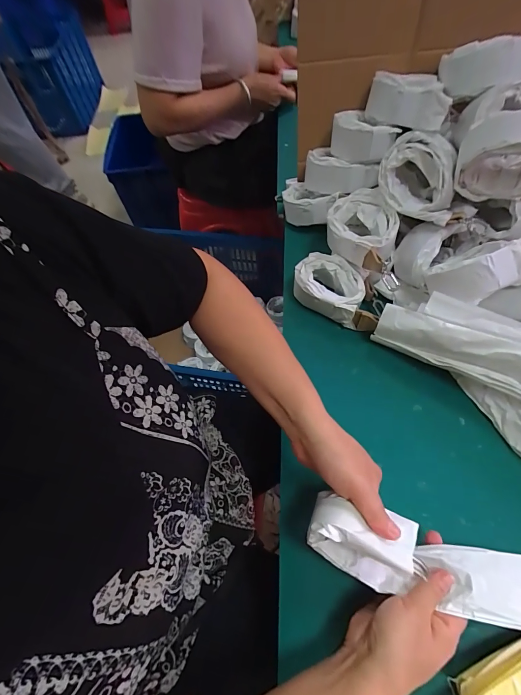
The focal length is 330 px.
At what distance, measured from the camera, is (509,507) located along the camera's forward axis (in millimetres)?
366

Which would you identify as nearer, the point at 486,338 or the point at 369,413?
the point at 486,338

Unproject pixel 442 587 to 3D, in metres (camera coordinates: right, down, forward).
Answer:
(0.161, 0.213, 0.293)

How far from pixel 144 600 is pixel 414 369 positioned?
391 mm

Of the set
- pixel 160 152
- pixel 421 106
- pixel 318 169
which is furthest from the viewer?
pixel 160 152

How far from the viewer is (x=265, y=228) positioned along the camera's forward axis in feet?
3.513

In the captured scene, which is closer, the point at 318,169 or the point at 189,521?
the point at 189,521

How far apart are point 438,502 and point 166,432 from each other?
12.38 inches

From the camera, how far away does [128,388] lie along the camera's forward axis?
24.3 cm

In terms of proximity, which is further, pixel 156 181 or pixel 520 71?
pixel 156 181

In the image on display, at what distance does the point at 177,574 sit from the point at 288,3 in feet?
5.207

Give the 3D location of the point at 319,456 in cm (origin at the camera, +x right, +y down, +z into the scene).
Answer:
(5.3, 9.8, 29.6)

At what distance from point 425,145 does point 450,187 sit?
0.195 ft

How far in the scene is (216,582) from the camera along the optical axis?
1.332ft

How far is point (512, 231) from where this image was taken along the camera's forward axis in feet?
1.395

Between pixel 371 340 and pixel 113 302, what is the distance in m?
0.353

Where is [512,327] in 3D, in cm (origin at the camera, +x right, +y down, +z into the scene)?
(28.3, -2.3, 37.0)

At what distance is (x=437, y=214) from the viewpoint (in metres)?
0.423

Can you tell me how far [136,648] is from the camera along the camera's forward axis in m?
0.207

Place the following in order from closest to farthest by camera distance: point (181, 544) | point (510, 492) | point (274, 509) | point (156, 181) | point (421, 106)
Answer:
point (181, 544) → point (510, 492) → point (421, 106) → point (274, 509) → point (156, 181)

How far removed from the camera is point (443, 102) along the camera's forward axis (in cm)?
42.2

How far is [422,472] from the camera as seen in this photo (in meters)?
0.389

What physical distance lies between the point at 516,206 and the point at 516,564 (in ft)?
1.338
